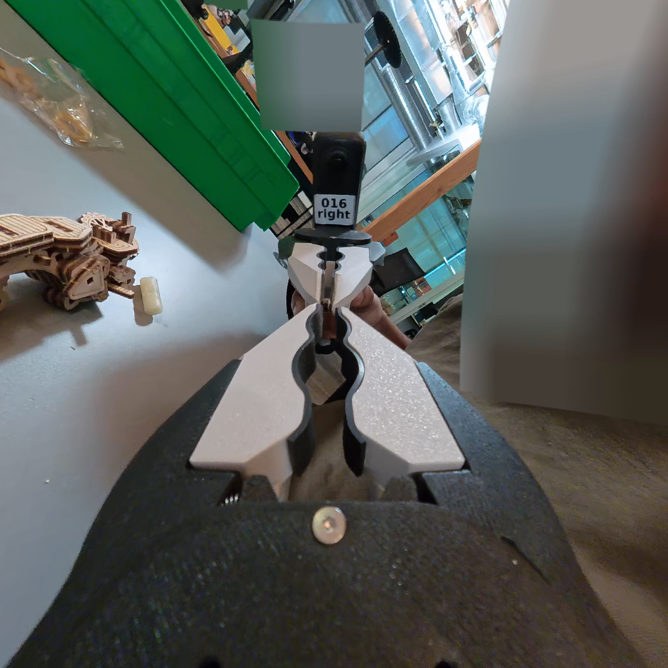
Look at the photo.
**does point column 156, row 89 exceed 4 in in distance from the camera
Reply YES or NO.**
YES

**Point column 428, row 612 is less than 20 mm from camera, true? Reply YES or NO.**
NO

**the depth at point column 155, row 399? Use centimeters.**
approximately 14.6 cm

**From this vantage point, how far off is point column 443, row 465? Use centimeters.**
approximately 6.4 cm

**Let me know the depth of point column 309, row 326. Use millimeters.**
approximately 115 mm

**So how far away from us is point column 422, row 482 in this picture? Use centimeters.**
approximately 6.1 cm

